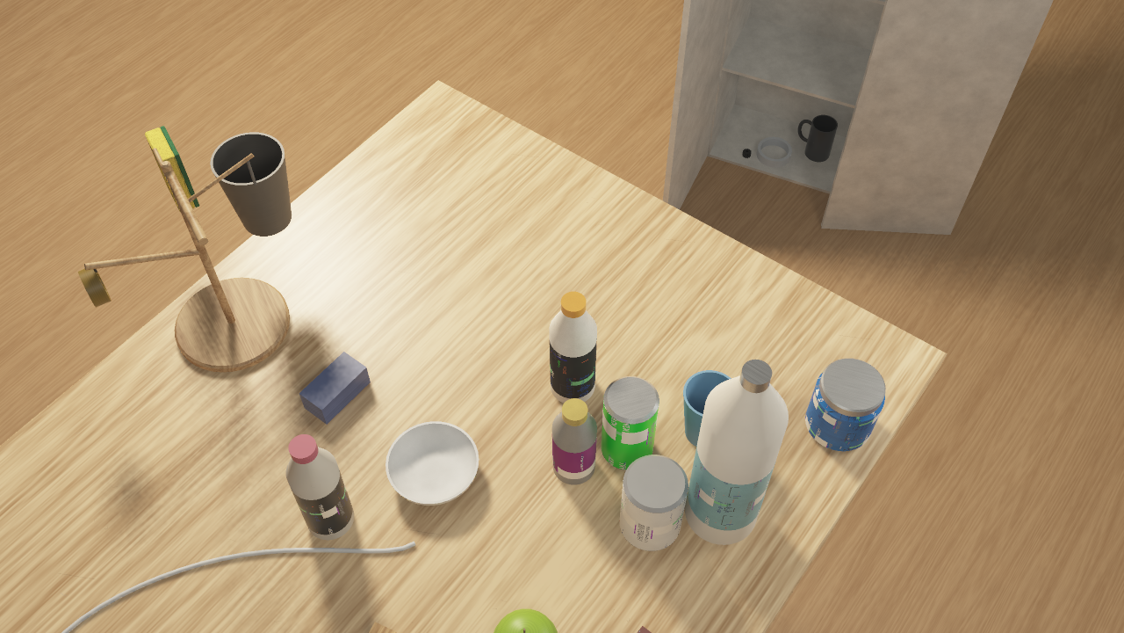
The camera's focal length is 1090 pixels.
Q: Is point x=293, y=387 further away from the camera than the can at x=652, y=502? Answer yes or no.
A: yes
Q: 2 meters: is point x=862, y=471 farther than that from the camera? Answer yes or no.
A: no
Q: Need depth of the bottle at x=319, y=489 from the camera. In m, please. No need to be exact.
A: around 1.2 meters
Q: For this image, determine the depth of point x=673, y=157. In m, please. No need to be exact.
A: around 2.6 meters
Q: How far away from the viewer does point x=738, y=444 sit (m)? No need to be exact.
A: around 1.1 meters
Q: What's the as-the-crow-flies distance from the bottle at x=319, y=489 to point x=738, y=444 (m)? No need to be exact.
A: around 0.5 meters
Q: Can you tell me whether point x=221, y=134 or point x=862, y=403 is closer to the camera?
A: point x=862, y=403
